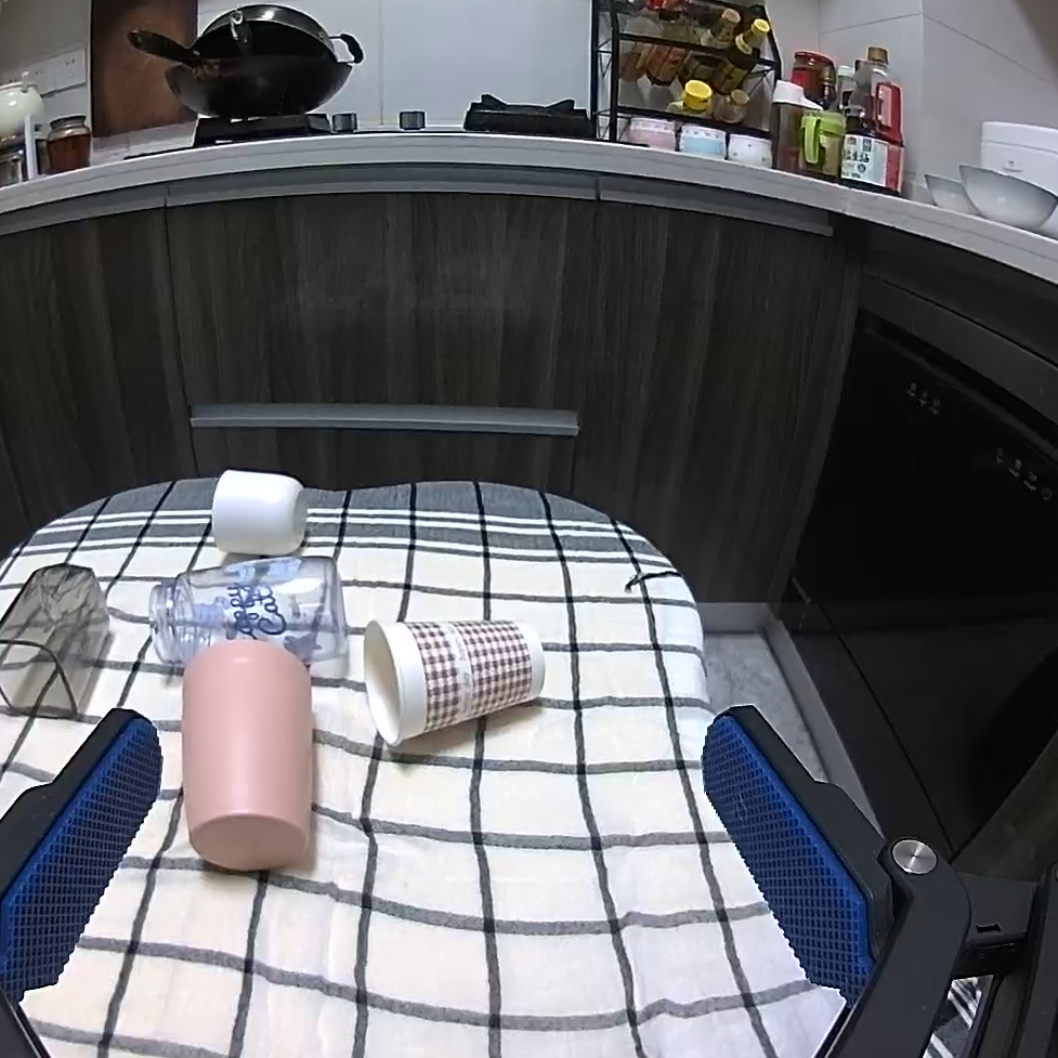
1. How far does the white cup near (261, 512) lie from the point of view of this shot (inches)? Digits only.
20.2
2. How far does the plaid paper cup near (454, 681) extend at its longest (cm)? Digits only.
10.9
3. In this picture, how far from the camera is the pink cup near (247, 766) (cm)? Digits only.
29.3
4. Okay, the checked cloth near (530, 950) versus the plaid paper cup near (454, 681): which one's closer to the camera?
checked cloth
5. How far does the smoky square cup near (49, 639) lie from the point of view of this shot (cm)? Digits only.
35.7
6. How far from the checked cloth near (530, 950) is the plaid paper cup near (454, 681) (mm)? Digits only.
151
